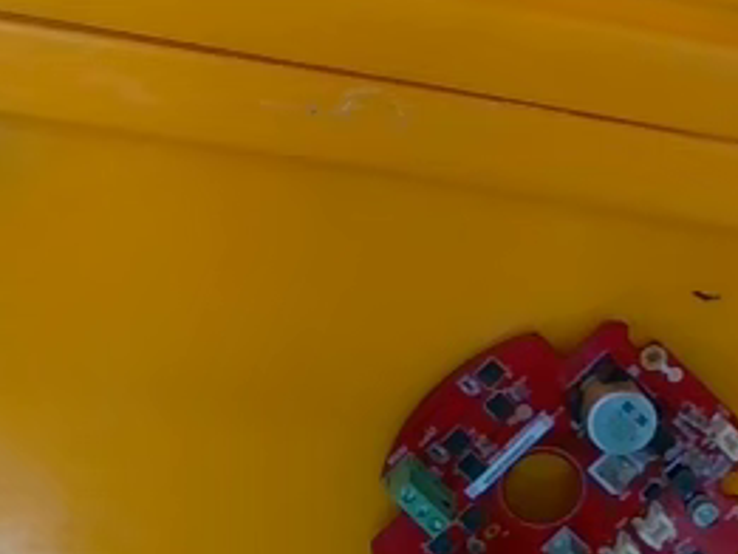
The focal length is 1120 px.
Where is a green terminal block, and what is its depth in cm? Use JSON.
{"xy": [419, 493], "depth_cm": 26.4}
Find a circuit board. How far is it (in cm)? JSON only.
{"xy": [643, 524], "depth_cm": 27.5}
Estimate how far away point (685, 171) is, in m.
0.193
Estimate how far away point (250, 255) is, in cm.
26.1
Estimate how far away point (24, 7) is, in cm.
17.7
